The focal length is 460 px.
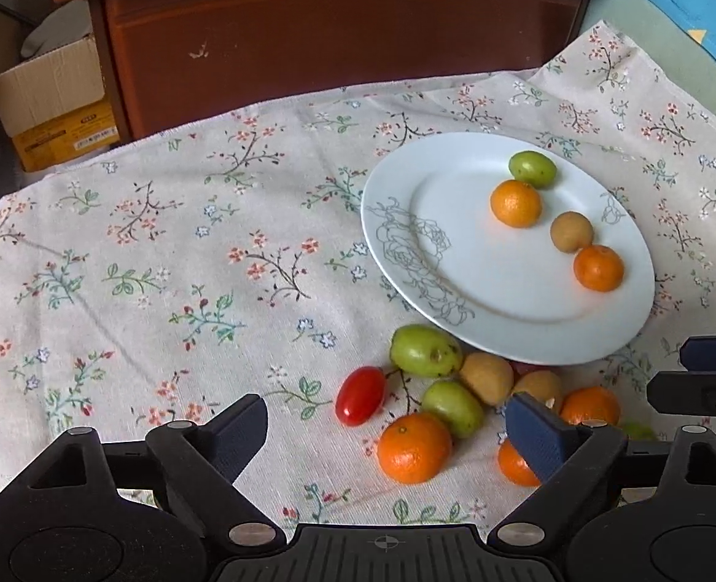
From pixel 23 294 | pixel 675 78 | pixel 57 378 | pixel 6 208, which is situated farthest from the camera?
pixel 675 78

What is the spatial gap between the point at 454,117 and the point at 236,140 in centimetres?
18.7

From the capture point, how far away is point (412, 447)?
186 mm

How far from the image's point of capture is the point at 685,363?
0.618 ft

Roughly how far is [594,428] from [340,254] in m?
0.199

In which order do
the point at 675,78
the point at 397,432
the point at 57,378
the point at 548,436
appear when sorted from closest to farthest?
the point at 548,436
the point at 397,432
the point at 57,378
the point at 675,78

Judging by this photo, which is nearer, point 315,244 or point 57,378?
point 57,378

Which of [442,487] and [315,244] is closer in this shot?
[442,487]

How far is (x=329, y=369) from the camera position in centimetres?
23.5

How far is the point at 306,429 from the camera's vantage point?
0.708 feet

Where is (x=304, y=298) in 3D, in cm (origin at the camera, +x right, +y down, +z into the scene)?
(-3.0, 0.5, 25.8)

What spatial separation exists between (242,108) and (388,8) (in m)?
0.143

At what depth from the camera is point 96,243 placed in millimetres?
272

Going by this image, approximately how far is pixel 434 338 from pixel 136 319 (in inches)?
6.58

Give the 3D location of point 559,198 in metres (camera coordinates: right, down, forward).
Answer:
(0.154, -0.071, 0.322)

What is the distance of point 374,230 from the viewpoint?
0.883ft

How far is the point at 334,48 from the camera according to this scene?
33.4cm

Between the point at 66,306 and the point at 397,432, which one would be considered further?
the point at 66,306

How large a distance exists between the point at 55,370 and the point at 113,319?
0.047 meters

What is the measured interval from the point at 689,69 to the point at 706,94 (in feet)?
0.096

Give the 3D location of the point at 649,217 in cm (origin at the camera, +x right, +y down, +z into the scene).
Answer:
(24.8, -6.3, 33.1)

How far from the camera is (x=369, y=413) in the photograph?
211 millimetres

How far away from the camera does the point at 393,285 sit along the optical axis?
0.245 metres
